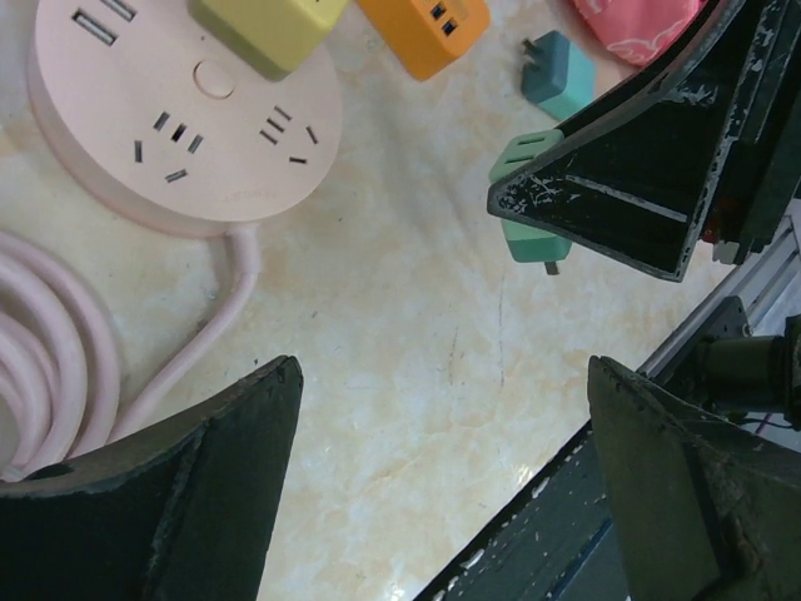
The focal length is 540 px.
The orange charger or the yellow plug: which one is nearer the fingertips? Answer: The yellow plug is closer.
